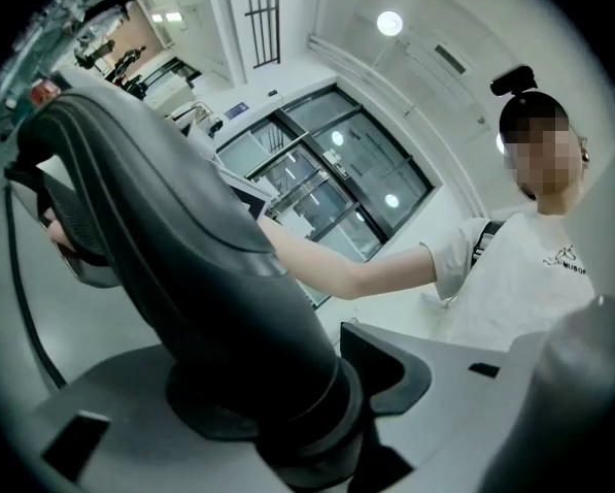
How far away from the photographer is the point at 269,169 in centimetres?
278.2

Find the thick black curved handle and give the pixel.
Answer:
[171,255]

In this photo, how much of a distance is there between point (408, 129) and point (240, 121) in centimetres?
355.7

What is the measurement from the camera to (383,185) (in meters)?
3.01

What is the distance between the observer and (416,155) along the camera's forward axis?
9.268ft

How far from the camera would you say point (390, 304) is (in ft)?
8.39

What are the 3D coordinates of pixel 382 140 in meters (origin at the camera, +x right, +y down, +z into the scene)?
(1.759, -2.457, 3.054)

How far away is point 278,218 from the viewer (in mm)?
2736

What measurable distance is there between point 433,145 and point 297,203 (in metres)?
3.31

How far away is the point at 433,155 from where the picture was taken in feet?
8.87

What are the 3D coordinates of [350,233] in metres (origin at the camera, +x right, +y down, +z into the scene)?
(0.809, -0.242, 2.866)

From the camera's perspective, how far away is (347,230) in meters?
2.86

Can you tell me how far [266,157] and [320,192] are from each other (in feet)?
4.33

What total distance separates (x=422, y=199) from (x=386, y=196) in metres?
0.97

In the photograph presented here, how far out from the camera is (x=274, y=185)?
2785mm
